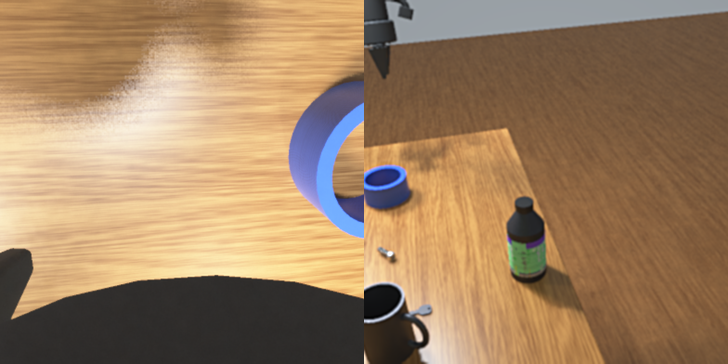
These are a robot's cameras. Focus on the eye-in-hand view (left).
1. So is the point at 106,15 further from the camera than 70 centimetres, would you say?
no
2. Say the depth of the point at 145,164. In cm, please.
34.0
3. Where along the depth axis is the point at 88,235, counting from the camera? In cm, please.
35.0
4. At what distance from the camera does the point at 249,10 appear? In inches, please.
12.6
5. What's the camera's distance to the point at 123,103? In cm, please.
32.5
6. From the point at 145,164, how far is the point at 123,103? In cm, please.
4.2
